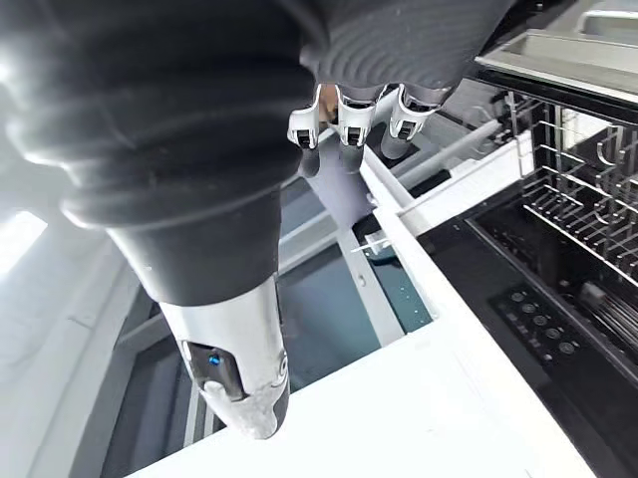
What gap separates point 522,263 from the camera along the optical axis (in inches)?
18.42

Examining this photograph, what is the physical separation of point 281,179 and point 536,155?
64.5cm

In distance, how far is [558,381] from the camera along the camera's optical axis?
35.0 centimetres

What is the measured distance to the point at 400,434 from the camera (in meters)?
0.843

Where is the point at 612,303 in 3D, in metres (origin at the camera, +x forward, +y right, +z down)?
(0.380, 0.384, 0.069)

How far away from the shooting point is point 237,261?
62mm

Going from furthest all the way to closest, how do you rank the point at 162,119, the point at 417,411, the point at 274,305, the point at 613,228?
1. the point at 417,411
2. the point at 613,228
3. the point at 274,305
4. the point at 162,119

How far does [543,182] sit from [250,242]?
24.90 inches

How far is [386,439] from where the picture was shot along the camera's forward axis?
2.795ft

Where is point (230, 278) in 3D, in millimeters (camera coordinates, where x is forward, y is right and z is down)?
(63, -17, 6)

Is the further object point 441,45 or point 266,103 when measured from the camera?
point 441,45

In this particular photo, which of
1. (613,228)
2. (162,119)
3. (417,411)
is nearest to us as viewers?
(162,119)

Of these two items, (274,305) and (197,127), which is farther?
(274,305)

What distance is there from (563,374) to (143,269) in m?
0.463

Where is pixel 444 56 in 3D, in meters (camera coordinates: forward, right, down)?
(0.081, 0.036, -0.052)

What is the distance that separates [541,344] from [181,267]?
1.546 feet

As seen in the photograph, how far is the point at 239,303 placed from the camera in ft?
0.217

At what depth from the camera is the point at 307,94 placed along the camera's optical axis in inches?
2.47

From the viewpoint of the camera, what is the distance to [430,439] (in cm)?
79.9

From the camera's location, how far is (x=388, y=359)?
993mm

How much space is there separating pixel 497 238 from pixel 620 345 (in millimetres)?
220
